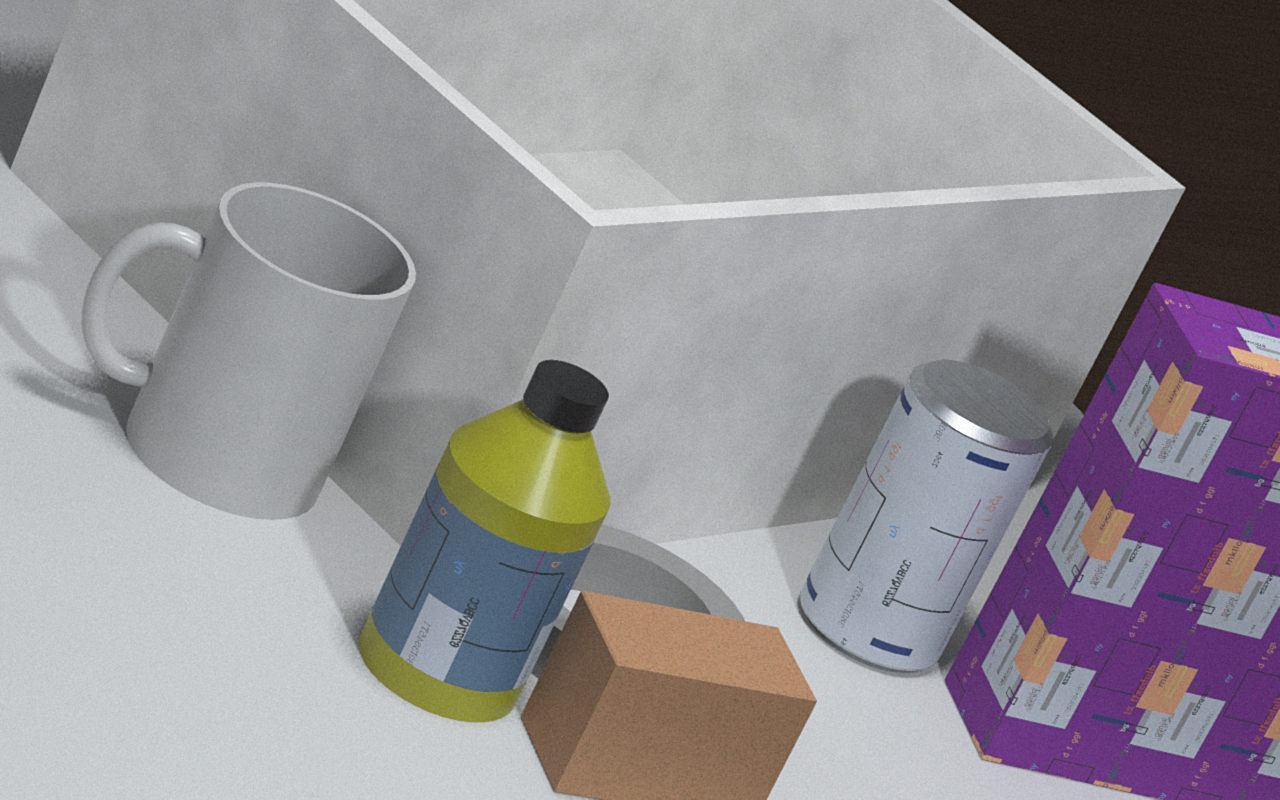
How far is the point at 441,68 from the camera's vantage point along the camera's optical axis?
7.226 feet

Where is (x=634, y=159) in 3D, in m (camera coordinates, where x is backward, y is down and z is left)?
(-2.335, -0.120, 0.003)

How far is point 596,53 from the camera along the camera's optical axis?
2.278 metres

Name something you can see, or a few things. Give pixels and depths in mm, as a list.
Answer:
- bottle (493,551): 1779 mm
- mug (257,346): 1846 mm

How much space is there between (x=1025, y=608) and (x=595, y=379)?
0.845ft

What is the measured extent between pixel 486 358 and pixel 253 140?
0.157 metres

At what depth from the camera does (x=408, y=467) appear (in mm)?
1907

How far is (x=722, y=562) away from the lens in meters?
2.015

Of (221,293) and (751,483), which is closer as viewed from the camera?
(221,293)

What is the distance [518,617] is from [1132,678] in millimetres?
299

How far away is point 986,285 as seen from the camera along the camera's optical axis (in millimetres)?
2061

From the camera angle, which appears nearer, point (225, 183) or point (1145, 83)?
point (225, 183)

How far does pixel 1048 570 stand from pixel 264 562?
0.329m

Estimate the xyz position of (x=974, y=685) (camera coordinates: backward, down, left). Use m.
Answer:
(-1.979, 0.120, -0.141)

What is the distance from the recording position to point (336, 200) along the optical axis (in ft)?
6.311

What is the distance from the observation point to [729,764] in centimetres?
181.6

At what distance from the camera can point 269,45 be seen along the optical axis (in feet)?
6.376

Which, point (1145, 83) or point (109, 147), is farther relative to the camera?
point (1145, 83)
